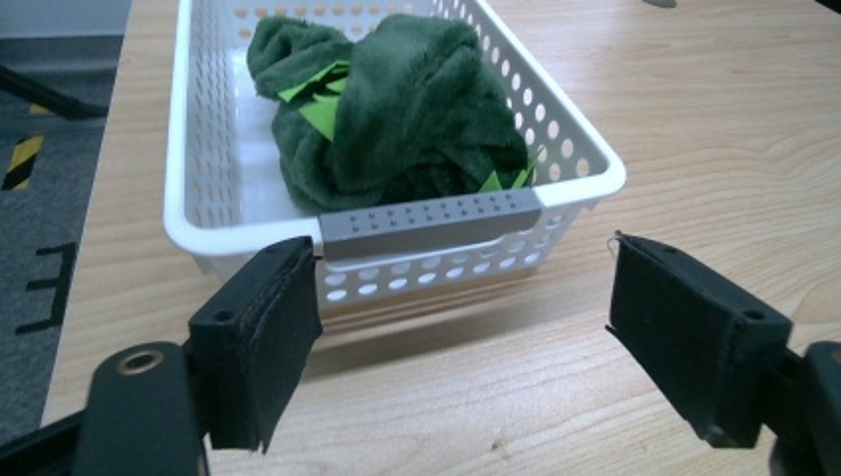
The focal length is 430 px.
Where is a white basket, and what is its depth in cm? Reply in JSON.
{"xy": [417, 233], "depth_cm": 14.7}
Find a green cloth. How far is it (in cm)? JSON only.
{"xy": [397, 110], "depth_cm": 16.3}
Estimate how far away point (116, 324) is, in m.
0.189
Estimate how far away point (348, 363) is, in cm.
19.0
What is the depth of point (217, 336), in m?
0.064
